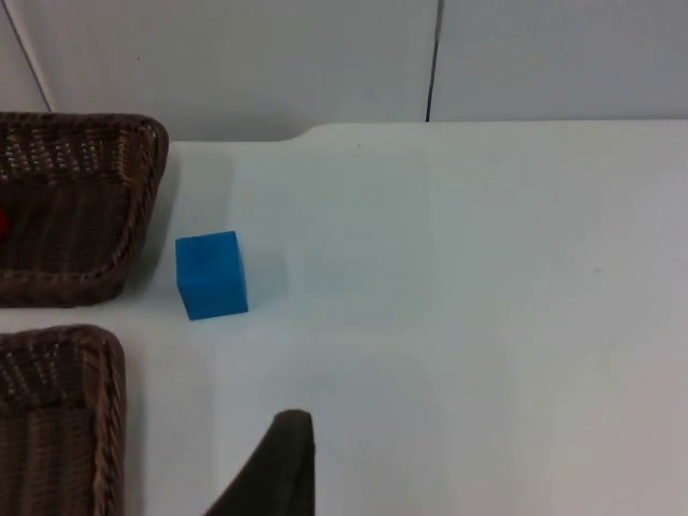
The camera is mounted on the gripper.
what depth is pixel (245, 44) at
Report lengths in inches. 24.6 inches.
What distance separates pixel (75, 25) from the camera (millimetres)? 612 millimetres.
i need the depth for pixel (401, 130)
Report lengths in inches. 27.0 inches.
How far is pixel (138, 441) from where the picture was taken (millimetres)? 480 millimetres.
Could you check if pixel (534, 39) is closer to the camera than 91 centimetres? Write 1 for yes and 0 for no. 1
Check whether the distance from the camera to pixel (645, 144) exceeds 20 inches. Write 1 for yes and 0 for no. 1
